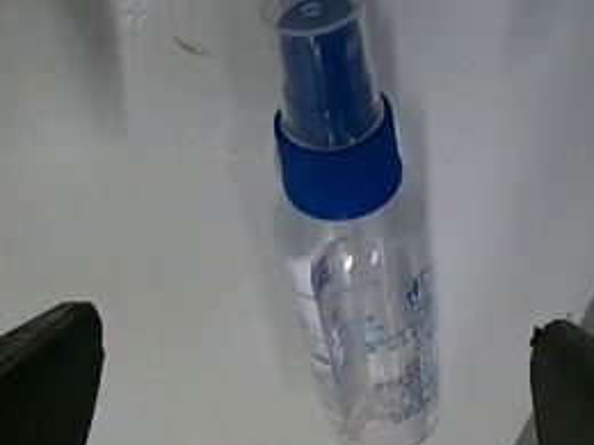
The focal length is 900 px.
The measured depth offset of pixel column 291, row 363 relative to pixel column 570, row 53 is 0.073 metres.
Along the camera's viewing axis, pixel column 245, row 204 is 0.199 metres out.
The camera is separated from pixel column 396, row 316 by 0.188 metres.
